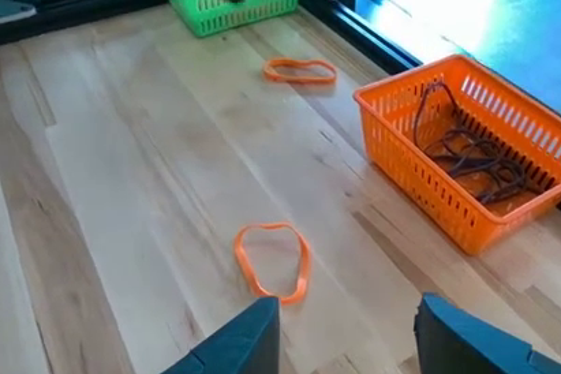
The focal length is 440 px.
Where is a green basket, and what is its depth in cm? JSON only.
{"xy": [210, 14], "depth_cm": 47.2}
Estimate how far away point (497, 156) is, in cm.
35.8
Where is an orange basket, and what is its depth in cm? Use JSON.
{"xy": [558, 154], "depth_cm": 32.1}
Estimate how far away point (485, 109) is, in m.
0.36
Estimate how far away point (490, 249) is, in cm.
31.5
